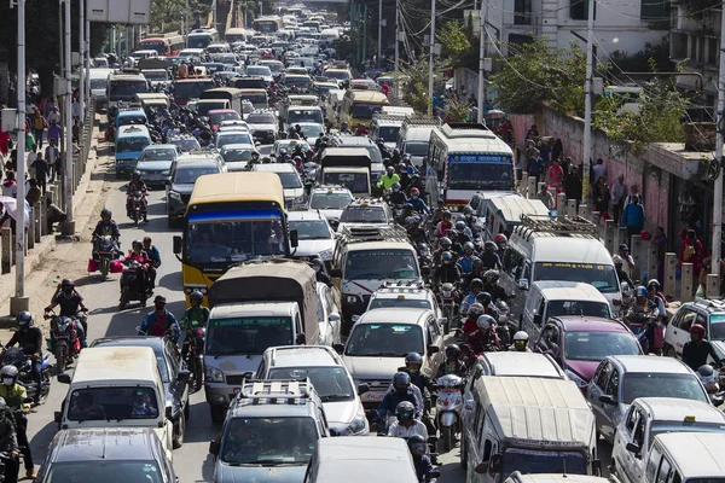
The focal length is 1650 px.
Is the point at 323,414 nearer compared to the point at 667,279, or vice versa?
the point at 323,414

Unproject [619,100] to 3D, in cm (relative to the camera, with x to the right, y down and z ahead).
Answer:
(778, -426, 5009)

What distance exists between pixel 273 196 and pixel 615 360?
35.2 feet

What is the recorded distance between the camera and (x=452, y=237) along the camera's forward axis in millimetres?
33438

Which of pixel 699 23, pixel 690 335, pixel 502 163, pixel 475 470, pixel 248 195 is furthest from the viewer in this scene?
pixel 699 23

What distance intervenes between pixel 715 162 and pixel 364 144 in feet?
63.3

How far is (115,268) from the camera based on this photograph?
36.1 m

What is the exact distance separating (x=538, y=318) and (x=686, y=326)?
2.32 m

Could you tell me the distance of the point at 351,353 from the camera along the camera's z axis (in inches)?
925

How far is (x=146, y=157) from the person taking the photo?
52.3m

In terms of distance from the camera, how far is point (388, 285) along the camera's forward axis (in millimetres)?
27703

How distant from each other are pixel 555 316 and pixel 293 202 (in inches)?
736

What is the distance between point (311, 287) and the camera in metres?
25.9

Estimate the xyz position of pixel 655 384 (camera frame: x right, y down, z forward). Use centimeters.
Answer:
(363, 177, 2047)

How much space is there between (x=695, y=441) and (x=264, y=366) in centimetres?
666

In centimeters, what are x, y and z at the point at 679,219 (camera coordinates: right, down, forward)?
(765, -54, 3991)

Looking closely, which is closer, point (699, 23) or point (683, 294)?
point (683, 294)

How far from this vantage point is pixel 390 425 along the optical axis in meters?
18.8

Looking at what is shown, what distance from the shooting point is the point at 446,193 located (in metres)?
40.9

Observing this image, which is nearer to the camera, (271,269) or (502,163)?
(271,269)

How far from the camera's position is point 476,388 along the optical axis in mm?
19078

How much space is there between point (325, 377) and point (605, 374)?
365 centimetres

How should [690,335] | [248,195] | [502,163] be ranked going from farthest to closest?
[502,163] → [248,195] → [690,335]
